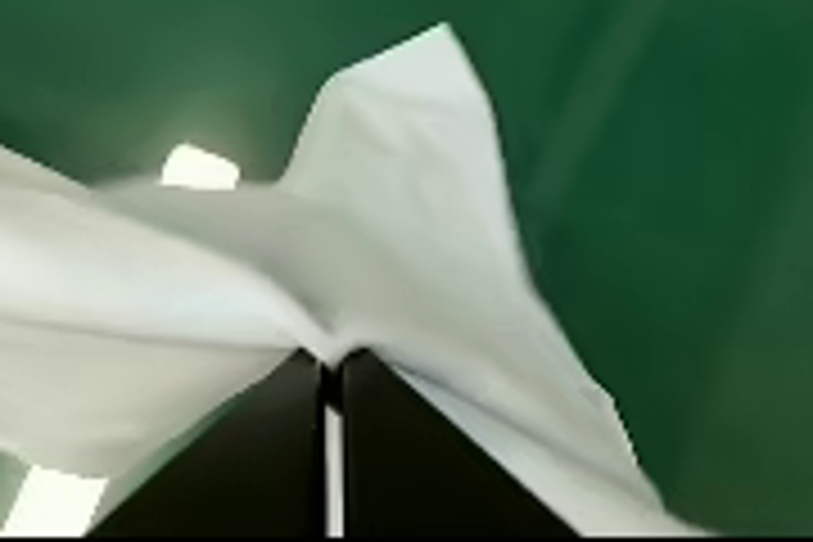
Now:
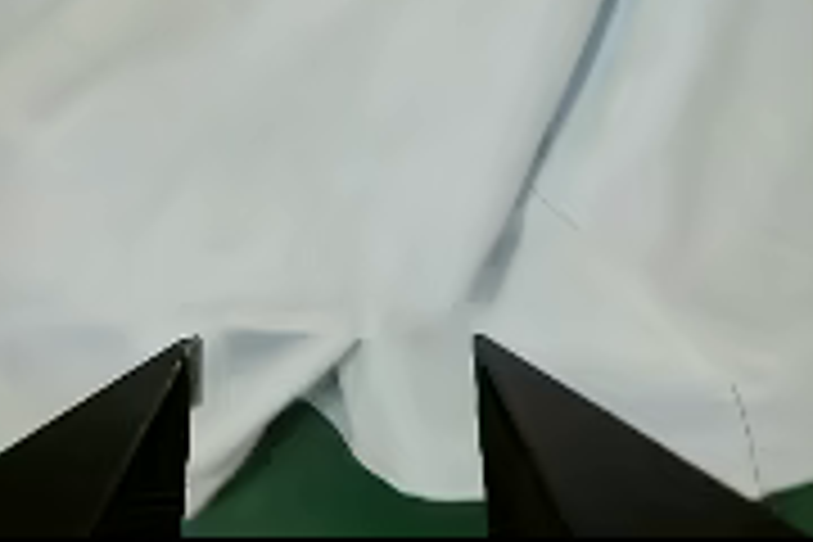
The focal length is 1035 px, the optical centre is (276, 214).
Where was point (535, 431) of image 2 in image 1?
on the gripper
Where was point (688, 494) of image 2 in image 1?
on the gripper
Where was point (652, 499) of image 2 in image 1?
on the gripper
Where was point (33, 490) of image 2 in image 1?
on the gripper
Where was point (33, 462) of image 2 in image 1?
on the gripper
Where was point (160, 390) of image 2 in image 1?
on the gripper
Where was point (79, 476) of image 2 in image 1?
on the gripper
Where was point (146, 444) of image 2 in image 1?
on the gripper
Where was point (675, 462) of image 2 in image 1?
on the gripper
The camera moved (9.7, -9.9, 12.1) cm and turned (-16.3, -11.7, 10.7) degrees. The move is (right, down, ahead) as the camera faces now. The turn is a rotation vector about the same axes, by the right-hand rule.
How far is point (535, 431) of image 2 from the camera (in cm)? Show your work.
Match in image 1: it moves with the camera, so can't triangulate
Depth by eye ≈ 13.7 cm
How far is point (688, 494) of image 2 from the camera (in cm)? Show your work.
Match in image 1: it moves with the camera, so can't triangulate
Depth by eye ≈ 11.5 cm
